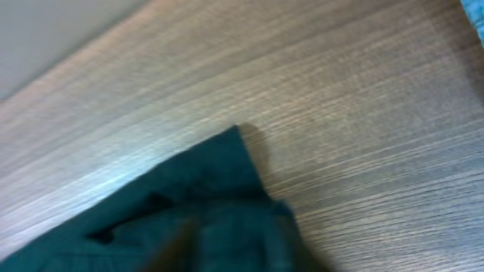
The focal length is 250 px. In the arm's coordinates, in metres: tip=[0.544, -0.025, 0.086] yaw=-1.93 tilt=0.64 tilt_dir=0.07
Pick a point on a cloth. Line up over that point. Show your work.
Cloth: at (202, 186)
Going straight down, the gripper lands at: (277, 199)
Offset right in the picture ~ -0.059 m
Offset up in the picture ~ 0.009 m
Picture right, in the arm's axes = (cos(yaw), sin(yaw)) = (cos(-1.93), sin(-1.93)) = (-0.352, -0.936)
Picture up, in the arm's axes = (-sin(yaw), cos(yaw)) = (0.936, -0.352)
Move = offset right * picture right + offset up * picture up = -0.059 * (-0.352, -0.936) + 0.009 * (0.936, -0.352) = (0.029, 0.052) m
Target = tip + move = (0.544, -0.025) + (0.029, 0.052) = (0.573, 0.027) m
Distance to move = sqrt(0.029**2 + 0.052**2) = 0.060 m
Lined up before the move (within 0.02 m)? 0.060 >= 0.02, so no
